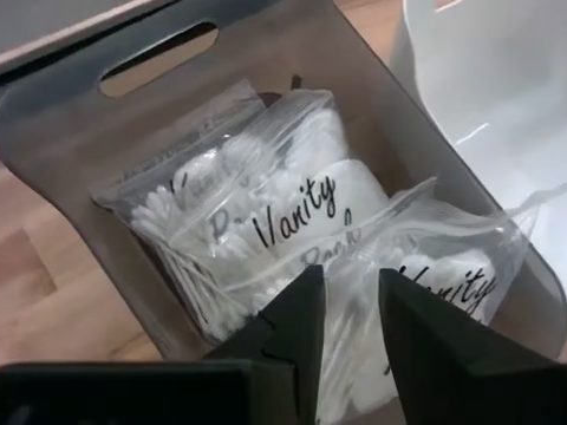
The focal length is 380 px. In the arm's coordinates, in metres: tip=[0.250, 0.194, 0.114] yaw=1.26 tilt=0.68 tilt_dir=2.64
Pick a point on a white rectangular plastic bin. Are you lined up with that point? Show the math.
White rectangular plastic bin: at (548, 80)
Spot straight below the gripper: (305, 311)
Error right in the picture: about 0.164 m
Error up in the picture: about 0.156 m
Picture right, in the arm's axes = (cos(yaw), sin(yaw)) = (cos(1.26), sin(1.26)) = (0.306, 0.952)
Picture up, in the arm's axes = (-sin(yaw), cos(yaw)) = (-0.952, 0.306)
Move = error right * picture right + error up * picture up = 0.164 * (0.306, 0.952) + 0.156 * (-0.952, 0.306) = (-0.098, 0.204) m
Target = tip + move = (0.250, 0.194) + (-0.098, 0.204) = (0.152, 0.398) m
Distance to move = sqrt((-0.098)^2 + 0.204^2) = 0.226 m
Lined up (within 0.02 m)? 0.226 >= 0.02, so no
